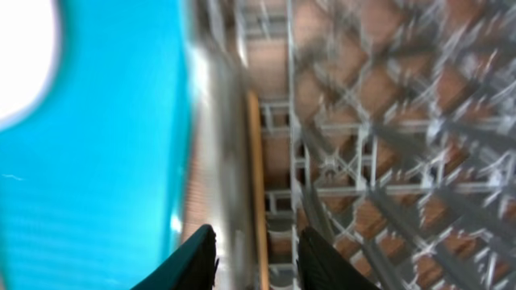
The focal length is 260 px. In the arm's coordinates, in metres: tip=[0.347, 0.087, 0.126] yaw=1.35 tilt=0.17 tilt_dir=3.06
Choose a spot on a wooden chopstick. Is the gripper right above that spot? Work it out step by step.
Wooden chopstick: at (255, 161)
Spot straight below the gripper: (260, 150)
Gap right in the picture ≈ -0.003 m
Gap up in the picture ≈ -0.009 m
Picture right, in the arm's axes = (cos(yaw), sin(yaw)) = (cos(1.35), sin(1.35)) = (0.219, 0.976)
Picture up, in the arm's axes = (-sin(yaw), cos(yaw)) = (-0.976, 0.219)
Move = gap right · picture right + gap up · picture up = -0.003 · (0.219, 0.976) + (-0.009) · (-0.976, 0.219) = (0.008, -0.005) m
New position = tip + move = (0.347, 0.087) + (0.008, -0.005) = (0.355, 0.082) m
Distance to move = √(0.008² + (-0.005)²) = 0.009 m
Lined up (within 0.02 m)? 0.009 < 0.02, so yes
